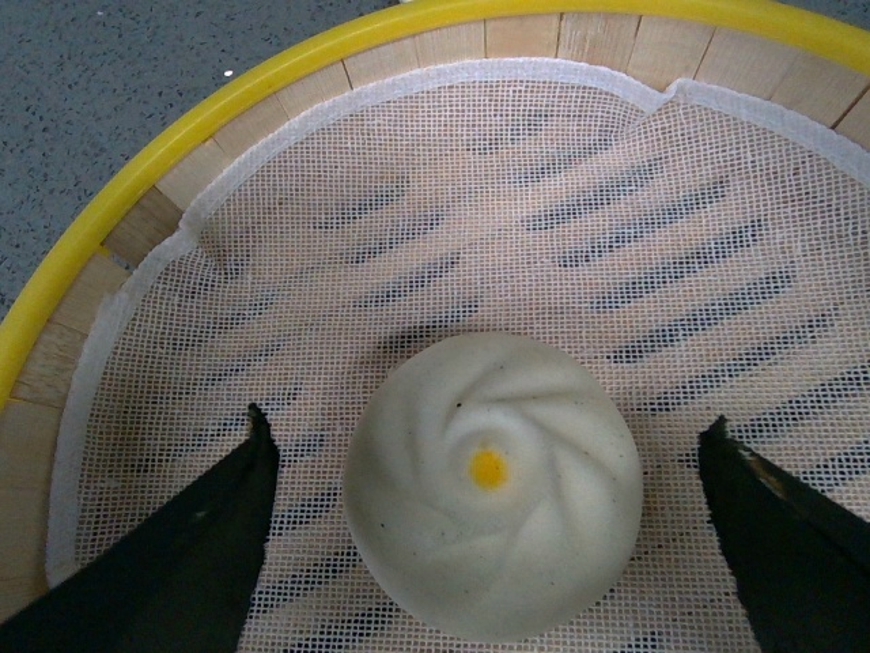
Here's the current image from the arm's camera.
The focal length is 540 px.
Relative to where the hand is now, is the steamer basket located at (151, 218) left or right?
left
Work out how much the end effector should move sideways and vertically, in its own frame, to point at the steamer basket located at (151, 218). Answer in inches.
left by 2.9in, up by 1.2in
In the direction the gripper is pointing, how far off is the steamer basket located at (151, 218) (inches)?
1.7in
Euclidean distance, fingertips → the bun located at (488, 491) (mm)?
16mm
